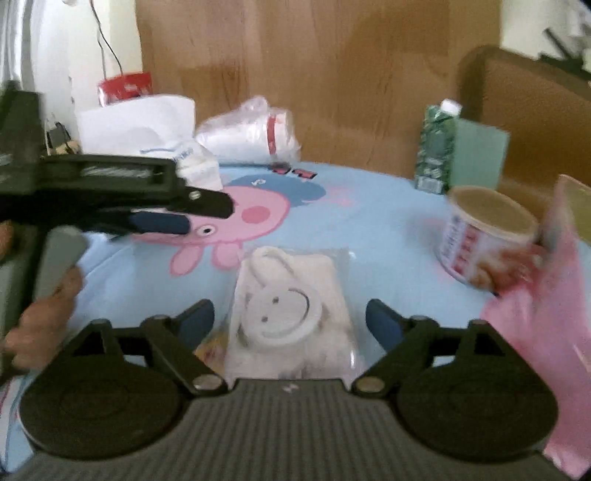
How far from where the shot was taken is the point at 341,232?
0.774 ft

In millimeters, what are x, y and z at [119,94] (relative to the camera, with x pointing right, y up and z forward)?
(-373, 305, 442)

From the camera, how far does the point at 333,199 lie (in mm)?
294

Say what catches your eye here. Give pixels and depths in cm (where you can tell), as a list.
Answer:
- wooden headboard (332, 74)
- green bottle (436, 147)
- round food tub (484, 236): 15.0 cm
- pink box (550, 296)
- tissue pack (192, 162)
- green block (476, 155): 23.1 cm

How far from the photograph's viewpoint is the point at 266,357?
113 mm

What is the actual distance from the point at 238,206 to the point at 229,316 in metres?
0.158

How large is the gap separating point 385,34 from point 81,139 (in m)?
0.390

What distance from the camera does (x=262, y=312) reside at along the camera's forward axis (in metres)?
0.126

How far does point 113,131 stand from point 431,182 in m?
0.363

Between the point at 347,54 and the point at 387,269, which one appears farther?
the point at 347,54

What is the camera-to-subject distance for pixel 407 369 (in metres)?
0.060

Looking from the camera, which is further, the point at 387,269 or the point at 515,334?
the point at 387,269

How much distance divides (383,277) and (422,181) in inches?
7.34

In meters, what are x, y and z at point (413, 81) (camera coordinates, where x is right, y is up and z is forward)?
(0.163, 0.210, 0.300)

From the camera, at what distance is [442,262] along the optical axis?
192mm

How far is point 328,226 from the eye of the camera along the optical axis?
244mm

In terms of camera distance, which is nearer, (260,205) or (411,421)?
(411,421)

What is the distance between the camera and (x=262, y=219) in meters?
0.256
